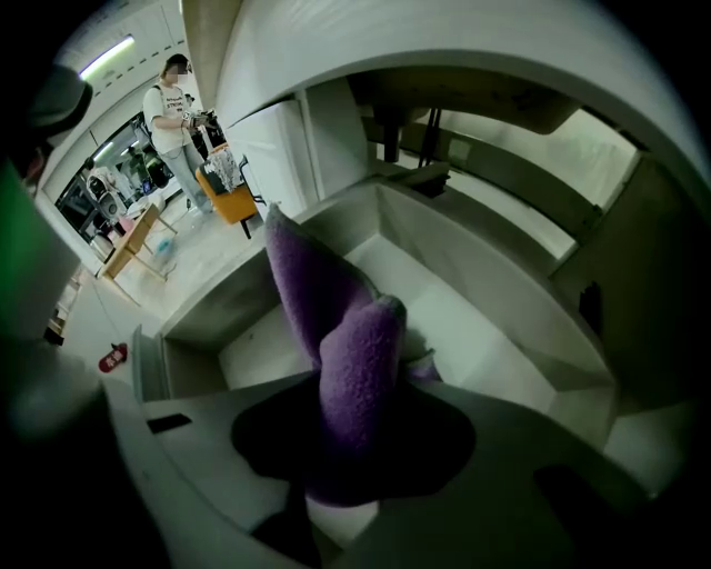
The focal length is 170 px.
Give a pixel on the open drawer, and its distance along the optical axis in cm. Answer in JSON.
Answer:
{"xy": [477, 323], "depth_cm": 11.6}

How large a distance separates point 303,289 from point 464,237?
4.24 inches

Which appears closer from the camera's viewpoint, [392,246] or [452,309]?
[452,309]

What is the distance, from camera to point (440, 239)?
112mm

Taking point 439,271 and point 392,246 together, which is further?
point 392,246

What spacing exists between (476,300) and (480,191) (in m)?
0.455

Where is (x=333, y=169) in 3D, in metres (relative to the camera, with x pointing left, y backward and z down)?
(0.019, -0.116, -0.093)

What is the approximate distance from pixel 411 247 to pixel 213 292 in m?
0.159

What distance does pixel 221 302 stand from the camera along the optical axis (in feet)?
0.338

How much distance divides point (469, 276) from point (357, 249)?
102 millimetres

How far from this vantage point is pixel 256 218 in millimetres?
1088

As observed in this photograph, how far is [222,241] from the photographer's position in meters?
1.070

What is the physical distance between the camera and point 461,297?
12.8 cm

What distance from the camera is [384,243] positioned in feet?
0.529

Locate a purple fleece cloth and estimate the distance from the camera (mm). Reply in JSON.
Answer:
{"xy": [359, 366], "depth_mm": 65}

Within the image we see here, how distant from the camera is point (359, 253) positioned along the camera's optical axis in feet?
0.524

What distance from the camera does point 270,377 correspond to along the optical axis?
0.113 metres

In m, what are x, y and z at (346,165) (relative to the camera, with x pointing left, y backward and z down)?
(0.009, -0.118, -0.098)
